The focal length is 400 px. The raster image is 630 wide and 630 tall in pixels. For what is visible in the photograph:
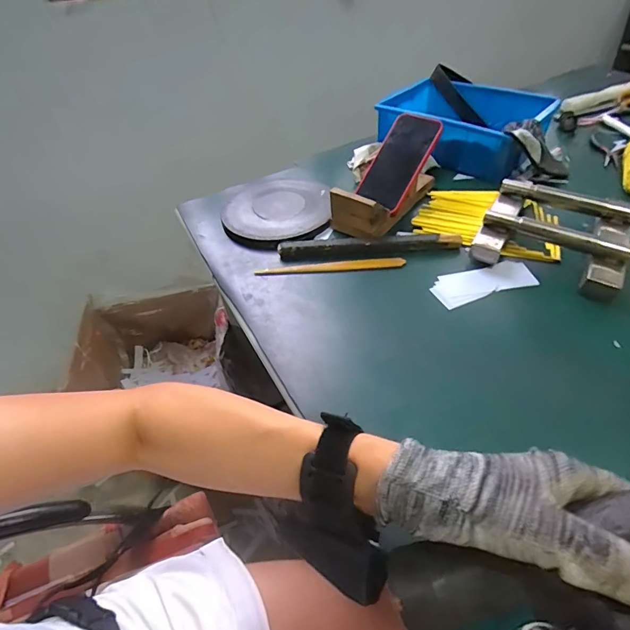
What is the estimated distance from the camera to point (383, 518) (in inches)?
8.97

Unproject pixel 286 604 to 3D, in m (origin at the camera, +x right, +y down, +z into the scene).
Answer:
(-0.032, 0.322, 0.446)

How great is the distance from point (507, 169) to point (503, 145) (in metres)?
0.048

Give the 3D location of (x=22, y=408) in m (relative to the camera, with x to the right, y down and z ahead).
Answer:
(-0.178, 0.057, 0.244)

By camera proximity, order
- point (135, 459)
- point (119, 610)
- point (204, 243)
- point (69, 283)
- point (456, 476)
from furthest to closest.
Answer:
point (69, 283) > point (204, 243) > point (119, 610) > point (135, 459) > point (456, 476)

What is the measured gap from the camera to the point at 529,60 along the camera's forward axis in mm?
1580

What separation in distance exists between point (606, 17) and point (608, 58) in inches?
5.23

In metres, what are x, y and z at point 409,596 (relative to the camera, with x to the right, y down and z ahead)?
(0.050, 0.150, 0.214)

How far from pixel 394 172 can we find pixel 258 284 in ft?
0.885

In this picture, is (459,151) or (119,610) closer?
(119,610)

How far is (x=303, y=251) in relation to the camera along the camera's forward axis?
592mm

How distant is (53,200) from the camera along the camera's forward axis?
2.682 feet

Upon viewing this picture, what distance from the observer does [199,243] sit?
0.650m

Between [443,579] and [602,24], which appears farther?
[602,24]

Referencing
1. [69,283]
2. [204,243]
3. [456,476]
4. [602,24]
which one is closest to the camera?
[456,476]

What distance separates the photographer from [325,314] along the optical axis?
50.7 cm

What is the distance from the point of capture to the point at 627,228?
0.551 metres

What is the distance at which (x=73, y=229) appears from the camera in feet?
2.814

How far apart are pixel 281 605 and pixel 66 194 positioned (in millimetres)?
844

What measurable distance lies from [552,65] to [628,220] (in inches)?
56.19

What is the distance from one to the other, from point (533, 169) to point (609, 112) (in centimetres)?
33.8

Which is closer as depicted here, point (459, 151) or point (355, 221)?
point (355, 221)

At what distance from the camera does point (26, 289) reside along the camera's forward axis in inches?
34.71
